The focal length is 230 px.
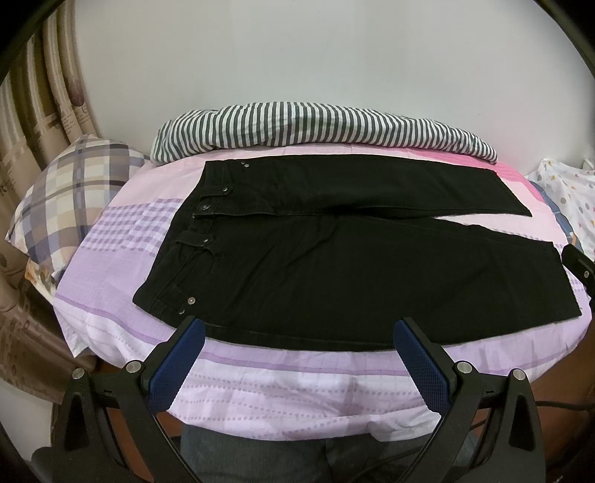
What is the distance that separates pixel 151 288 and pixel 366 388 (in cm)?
27.9

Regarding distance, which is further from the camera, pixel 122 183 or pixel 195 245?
pixel 122 183

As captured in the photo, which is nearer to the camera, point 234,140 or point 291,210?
point 291,210

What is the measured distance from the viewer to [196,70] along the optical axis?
48.7 cm

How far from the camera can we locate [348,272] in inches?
10.63

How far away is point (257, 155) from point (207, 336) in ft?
1.32

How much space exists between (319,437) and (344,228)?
0.26 meters

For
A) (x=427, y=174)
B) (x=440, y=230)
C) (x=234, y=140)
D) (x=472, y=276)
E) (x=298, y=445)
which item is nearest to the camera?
(x=298, y=445)

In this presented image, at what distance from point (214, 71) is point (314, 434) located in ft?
2.68

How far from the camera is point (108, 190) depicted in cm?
44.7

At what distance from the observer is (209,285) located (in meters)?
0.26

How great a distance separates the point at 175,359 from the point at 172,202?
0.40m

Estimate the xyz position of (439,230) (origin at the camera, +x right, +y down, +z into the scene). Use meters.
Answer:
(0.221, -0.032, 0.309)

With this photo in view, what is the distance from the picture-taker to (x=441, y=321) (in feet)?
0.71

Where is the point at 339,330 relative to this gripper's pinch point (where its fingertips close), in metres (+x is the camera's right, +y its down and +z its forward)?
(0.043, 0.047, 0.093)

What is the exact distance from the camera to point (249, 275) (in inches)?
10.70

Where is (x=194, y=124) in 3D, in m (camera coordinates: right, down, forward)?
(-0.252, -0.306, 0.457)

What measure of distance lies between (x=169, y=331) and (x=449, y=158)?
701 mm

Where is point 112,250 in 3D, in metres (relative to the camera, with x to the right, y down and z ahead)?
(-0.346, 0.001, 0.327)

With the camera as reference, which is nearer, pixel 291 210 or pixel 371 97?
pixel 291 210

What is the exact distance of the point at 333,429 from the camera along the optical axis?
0.15 meters

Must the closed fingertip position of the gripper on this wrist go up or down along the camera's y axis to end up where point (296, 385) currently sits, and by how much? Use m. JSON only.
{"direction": "down", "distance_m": 0.088}

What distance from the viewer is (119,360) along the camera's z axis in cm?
20.2

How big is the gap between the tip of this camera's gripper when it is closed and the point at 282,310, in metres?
0.12

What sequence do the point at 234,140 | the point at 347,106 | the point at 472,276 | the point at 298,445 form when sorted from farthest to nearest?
the point at 347,106, the point at 234,140, the point at 472,276, the point at 298,445

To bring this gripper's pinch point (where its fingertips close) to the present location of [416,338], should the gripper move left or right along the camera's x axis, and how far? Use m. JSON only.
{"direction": "right", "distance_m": 0.051}

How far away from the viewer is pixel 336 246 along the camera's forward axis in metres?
0.30
